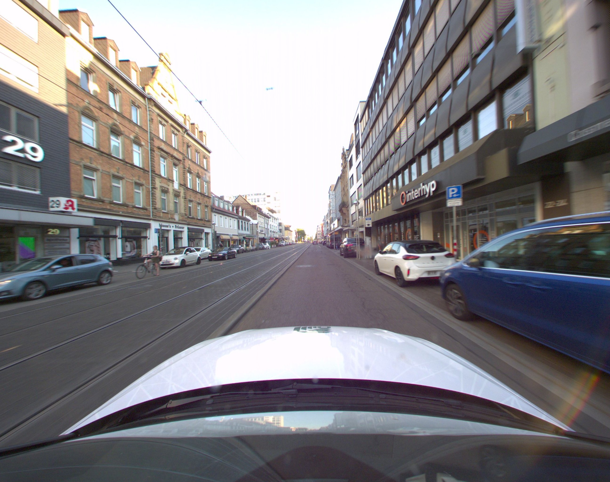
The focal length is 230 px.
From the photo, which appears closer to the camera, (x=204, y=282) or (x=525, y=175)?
(x=525, y=175)

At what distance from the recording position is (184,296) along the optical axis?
6.47 meters

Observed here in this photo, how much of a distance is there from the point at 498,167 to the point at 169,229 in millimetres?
28413

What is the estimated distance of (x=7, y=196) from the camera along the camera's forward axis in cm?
1217

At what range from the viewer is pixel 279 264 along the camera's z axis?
14856mm

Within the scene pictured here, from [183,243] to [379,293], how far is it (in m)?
28.1

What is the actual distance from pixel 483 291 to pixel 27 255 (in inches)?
841

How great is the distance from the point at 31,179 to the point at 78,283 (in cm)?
1015

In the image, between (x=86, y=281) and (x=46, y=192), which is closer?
(x=86, y=281)

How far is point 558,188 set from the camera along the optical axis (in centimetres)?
627

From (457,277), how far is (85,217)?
799 inches

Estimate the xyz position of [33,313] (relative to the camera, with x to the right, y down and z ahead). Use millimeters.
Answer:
(-6426, 1705, 5316)

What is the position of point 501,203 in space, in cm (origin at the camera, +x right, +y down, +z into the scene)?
(877, -162, 1041)

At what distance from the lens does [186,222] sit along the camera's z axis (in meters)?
28.9

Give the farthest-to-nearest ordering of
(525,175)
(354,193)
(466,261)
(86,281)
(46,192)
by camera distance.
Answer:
1. (354,193)
2. (46,192)
3. (86,281)
4. (525,175)
5. (466,261)

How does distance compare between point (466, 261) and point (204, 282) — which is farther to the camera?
point (204, 282)

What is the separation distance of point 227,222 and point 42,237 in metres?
29.9

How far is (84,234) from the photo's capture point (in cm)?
1871

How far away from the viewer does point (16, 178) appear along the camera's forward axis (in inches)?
499

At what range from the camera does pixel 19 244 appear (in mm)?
12613

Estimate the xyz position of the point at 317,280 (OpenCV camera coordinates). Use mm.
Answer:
(310, 1578, 9006)

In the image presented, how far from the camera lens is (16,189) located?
12.7 meters

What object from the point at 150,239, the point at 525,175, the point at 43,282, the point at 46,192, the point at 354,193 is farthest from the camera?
the point at 354,193
